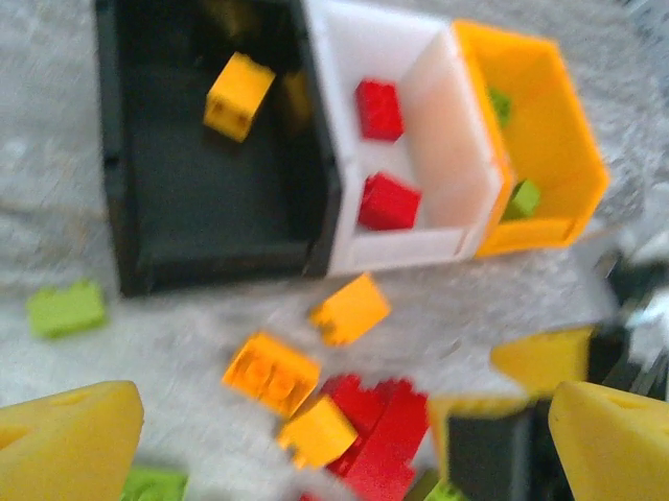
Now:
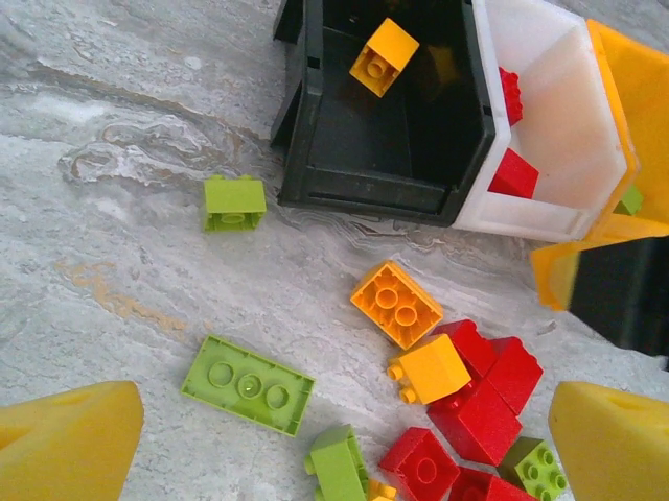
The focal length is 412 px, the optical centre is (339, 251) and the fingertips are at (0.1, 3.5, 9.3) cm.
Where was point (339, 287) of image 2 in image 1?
[214, 363]
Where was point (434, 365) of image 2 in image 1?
[316, 432]
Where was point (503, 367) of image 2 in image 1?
[390, 416]
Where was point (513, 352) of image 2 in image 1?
[400, 398]
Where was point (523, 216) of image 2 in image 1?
[401, 250]
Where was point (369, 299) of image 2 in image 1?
[242, 375]
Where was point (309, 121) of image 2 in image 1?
[123, 223]
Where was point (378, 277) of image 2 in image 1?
[246, 353]
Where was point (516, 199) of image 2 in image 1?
[391, 236]
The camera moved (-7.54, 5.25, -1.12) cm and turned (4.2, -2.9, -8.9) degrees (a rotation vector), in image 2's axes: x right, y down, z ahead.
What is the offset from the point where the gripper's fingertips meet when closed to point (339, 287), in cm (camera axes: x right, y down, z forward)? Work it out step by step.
In image 1: (214, 363)
Lens distortion: small
With the camera's turn undone = (214, 363) rotated by (-4.2, 2.9, 8.9) degrees = (216, 375)
Disparity in x = 216 - 339 = -123 px
Pixels from centre = 216 - 339 = -123 px
Depth = (focal length * move right - pixels from centre * move ahead) / disparity = (412 * (-7.54) - (-123) * (-1.12)) / (-123) = (-3106.48 - 137.76) / (-123) = -3244.24 / (-123) = 26.4 cm
Right of the camera = (x - centre x) * depth / focal length = (339 - 339) * 26.4 / 412 = 0.0 cm
Down from the camera = (y - centre y) * depth / focal length = (287 - 251) * 26.4 / 412 = 2.3 cm
Offset = (right, down, depth) - fingertips = (0.0, 2.3, 26.4) - (0.1, 3.5, 9.3) = (-0.1, -1.2, 17.1) cm
Between the fingers? no
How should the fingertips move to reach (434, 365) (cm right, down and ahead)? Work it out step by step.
In image 1: (316, 432)
Lens distortion: small
With the camera's turn undone = (316, 432) rotated by (-4.2, 2.9, 8.9) degrees = (305, 464)
Disparity in x = 305 - 434 = -129 px
Pixels from centre = 305 - 339 = -34 px
Depth = (focal length * move right - pixels from centre * move ahead) / disparity = (412 * (-7.54) - (-34) * (-1.12)) / (-129) = (-3106.48 - 38.08) / (-129) = -3144.56 / (-129) = 24.4 cm
Right of the camera = (x - centre x) * depth / focal length = (434 - 339) * 24.4 / 412 = 5.6 cm
Down from the camera = (y - centre y) * depth / focal length = (365 - 251) * 24.4 / 412 = 6.8 cm
Offset = (right, down, depth) - fingertips = (5.6, 6.8, 24.4) - (0.1, 3.5, 9.3) = (5.5, 3.3, 15.1) cm
Between the fingers? no
